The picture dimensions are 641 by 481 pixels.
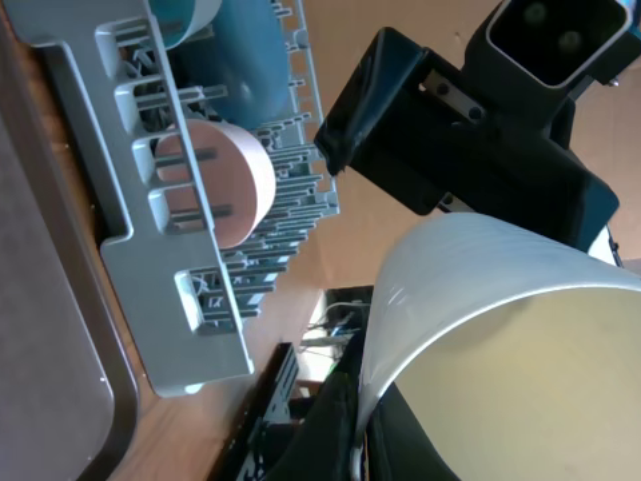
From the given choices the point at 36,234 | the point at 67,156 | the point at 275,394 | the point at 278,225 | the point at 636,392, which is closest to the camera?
the point at 636,392

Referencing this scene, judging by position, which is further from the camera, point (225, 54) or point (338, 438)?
point (225, 54)

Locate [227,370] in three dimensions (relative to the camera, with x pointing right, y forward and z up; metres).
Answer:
(-0.083, 0.400, -0.118)

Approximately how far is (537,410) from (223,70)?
1.364 ft

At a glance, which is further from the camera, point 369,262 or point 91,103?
point 369,262

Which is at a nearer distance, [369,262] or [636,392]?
[636,392]

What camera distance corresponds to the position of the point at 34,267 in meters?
0.311

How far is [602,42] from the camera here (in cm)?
16.5

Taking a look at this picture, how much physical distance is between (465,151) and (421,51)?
0.053 m

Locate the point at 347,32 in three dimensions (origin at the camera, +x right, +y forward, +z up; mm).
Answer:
(57, 873, 420)

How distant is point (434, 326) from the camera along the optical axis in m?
0.074

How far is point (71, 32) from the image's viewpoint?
1.033ft

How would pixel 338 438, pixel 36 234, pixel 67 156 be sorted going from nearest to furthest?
pixel 338 438
pixel 36 234
pixel 67 156

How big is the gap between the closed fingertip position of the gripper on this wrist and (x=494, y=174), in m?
0.157

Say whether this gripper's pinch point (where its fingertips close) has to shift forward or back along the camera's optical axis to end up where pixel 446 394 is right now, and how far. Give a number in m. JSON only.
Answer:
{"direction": "forward", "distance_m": 0.049}

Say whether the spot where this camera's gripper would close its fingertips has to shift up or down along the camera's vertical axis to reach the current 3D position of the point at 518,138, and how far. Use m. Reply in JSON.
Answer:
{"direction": "up", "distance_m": 0.082}

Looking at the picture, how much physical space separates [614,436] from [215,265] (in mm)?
305

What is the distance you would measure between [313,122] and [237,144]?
426 mm

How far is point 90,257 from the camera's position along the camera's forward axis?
35.3 cm

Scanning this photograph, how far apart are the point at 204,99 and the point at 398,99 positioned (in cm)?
27.7

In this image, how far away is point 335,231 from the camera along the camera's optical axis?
1.032 meters

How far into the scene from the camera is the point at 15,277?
0.297 m

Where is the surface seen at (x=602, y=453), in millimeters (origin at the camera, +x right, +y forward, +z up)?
(73, 106, -55)

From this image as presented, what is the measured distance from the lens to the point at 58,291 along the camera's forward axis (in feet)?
1.073

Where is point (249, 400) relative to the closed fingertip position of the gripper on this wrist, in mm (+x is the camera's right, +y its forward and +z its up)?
(-105, 517, -188)

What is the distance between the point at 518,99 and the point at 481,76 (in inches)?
0.81

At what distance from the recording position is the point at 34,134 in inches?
12.57
